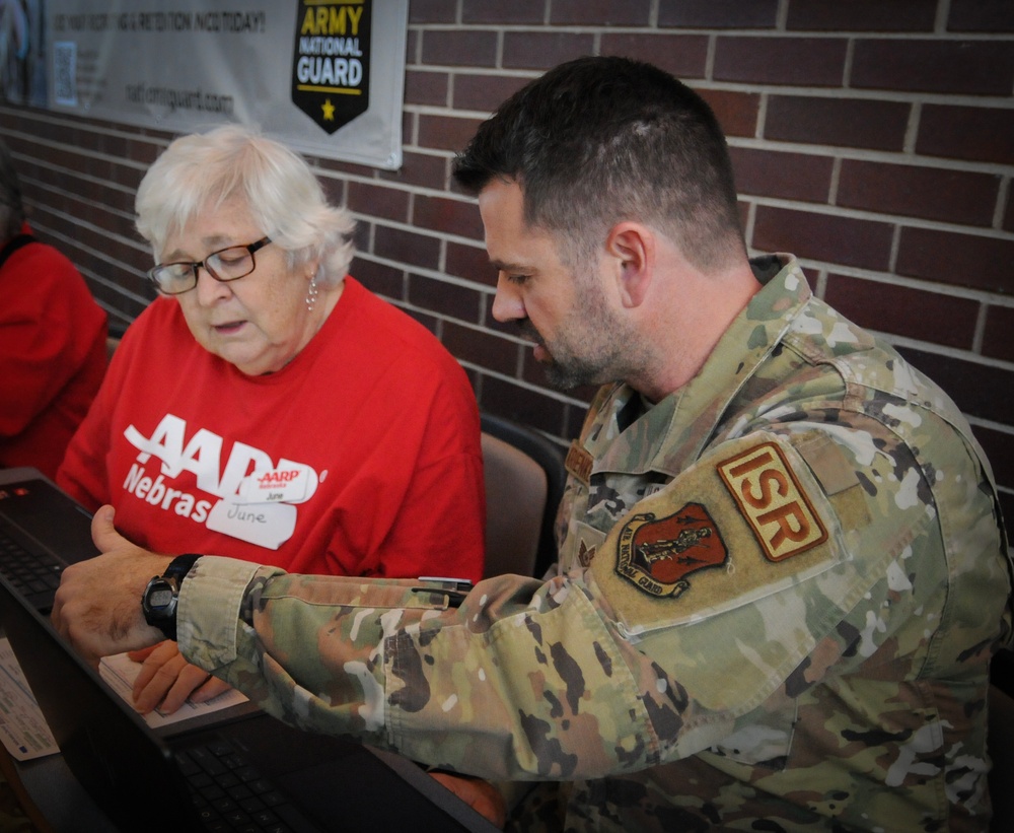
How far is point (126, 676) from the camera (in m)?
1.19
